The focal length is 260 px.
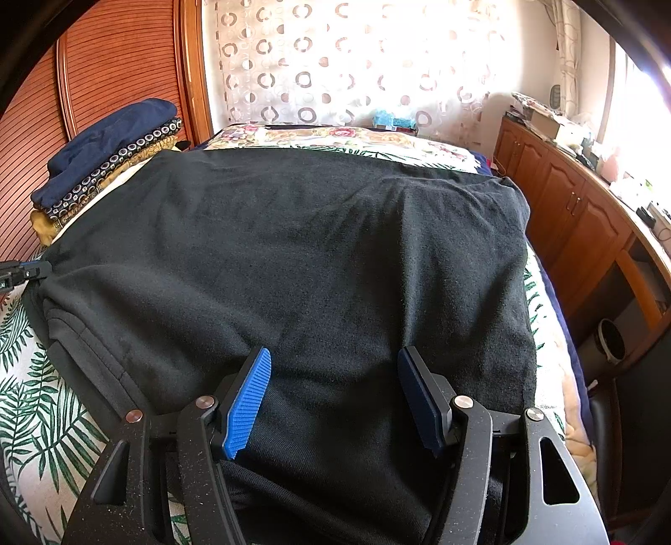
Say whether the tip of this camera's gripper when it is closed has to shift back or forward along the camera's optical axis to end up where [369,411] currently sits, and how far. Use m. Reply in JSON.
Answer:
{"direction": "back", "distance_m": 0.032}

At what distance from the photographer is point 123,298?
0.122 metres

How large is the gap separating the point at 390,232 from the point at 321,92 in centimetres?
196.0

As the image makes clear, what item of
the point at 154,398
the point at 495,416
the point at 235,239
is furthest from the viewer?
the point at 235,239

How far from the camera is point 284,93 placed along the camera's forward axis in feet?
5.092

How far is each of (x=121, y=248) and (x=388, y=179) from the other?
0.764 feet

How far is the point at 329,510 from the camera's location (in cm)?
7.3

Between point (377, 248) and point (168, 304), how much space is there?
12.4 cm

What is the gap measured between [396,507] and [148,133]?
52.9 cm

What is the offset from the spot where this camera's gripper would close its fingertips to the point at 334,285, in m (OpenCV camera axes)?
(-0.001, -0.039, 0.013)

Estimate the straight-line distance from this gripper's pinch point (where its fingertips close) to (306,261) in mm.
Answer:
60

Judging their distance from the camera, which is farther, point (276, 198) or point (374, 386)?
point (276, 198)

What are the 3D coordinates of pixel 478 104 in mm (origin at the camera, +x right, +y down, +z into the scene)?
(1032, -1317, 1308)

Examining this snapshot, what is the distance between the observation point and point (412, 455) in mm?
84

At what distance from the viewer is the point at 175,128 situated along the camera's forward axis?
1.141ft

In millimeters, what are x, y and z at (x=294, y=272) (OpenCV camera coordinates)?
(-22, -9, 147)

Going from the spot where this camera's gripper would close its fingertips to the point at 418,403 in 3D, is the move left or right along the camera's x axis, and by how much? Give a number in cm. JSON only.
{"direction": "right", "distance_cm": 2.9}

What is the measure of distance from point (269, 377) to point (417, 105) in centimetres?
201.0

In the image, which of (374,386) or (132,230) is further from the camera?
(132,230)

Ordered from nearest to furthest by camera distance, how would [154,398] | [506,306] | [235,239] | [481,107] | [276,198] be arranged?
[154,398]
[506,306]
[235,239]
[276,198]
[481,107]

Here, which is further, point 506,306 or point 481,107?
point 481,107

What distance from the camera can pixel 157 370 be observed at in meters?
0.102

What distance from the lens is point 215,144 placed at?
102.7 centimetres

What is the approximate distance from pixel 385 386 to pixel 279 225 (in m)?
0.127

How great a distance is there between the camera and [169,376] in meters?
0.102

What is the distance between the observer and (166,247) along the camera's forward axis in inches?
6.35

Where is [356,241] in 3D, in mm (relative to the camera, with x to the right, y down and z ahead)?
(14, -29, 160)
